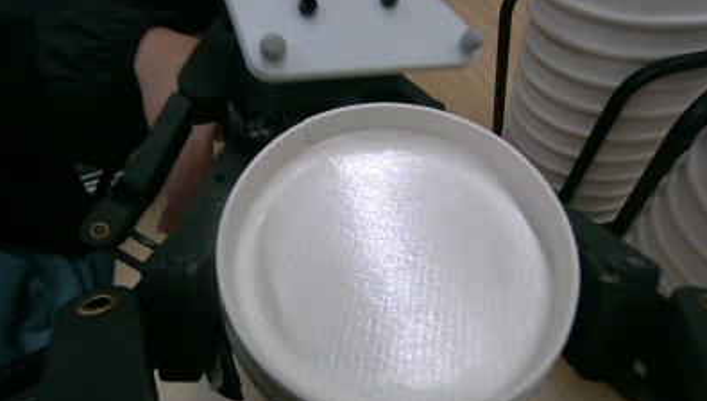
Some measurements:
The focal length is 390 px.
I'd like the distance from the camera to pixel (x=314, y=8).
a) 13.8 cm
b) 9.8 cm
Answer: b
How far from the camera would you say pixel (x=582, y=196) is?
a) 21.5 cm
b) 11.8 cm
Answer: a
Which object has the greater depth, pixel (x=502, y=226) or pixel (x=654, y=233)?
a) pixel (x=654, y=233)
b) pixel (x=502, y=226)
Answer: a
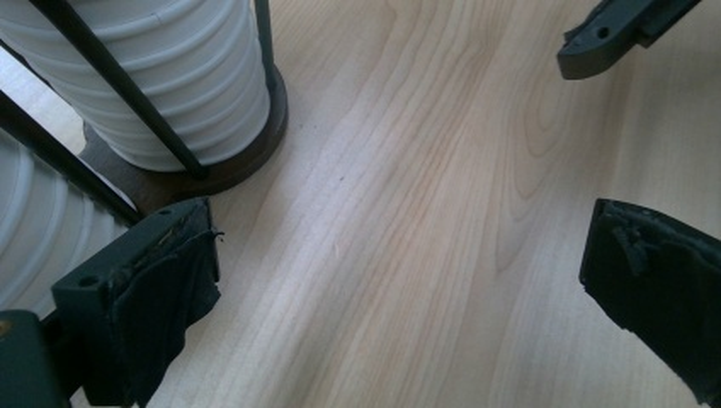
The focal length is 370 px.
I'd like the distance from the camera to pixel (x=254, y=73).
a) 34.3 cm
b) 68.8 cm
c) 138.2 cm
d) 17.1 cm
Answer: d
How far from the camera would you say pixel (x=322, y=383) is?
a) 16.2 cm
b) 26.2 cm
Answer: a
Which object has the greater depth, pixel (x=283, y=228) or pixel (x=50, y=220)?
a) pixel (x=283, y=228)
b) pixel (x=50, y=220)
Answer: a
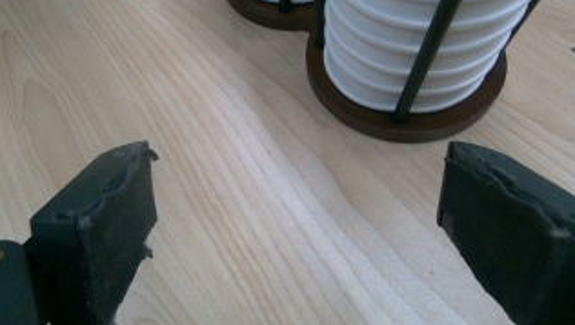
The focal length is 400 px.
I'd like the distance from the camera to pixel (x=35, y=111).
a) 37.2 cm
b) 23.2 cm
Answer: b
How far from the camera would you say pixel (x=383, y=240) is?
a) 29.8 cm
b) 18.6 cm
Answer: b
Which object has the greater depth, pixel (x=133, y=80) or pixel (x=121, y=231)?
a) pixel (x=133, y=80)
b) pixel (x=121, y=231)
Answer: a
